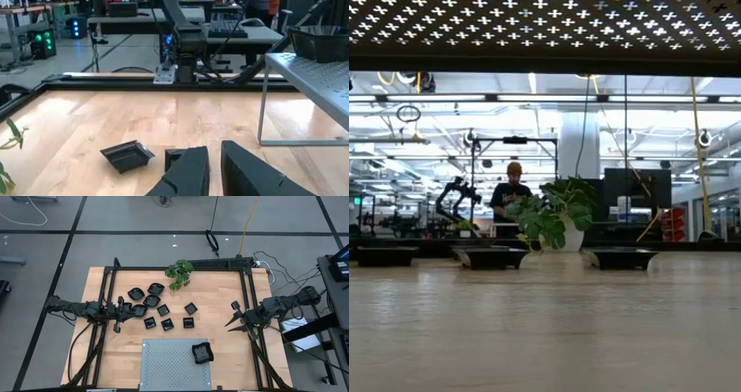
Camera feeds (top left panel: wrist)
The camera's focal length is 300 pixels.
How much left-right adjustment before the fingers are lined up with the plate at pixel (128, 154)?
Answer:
Left: 96 millimetres
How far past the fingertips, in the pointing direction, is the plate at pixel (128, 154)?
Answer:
~302 millimetres
